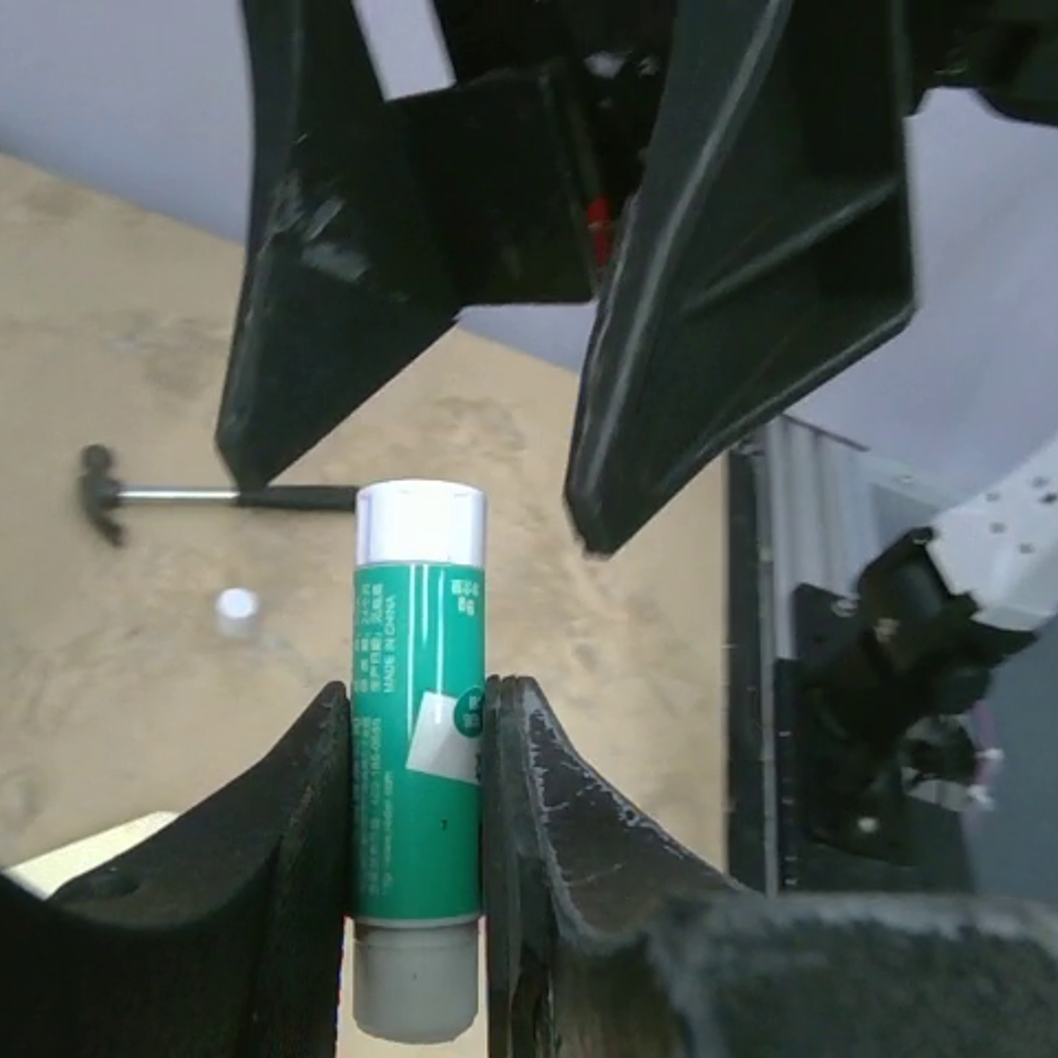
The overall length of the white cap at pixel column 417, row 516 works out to 0.7 inches.
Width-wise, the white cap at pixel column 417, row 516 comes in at 0.4 inches.
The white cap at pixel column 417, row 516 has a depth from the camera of 5.2 inches.
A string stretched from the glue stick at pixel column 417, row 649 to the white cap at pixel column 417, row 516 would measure 0.7 inches.
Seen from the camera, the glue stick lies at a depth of 5.0 inches.
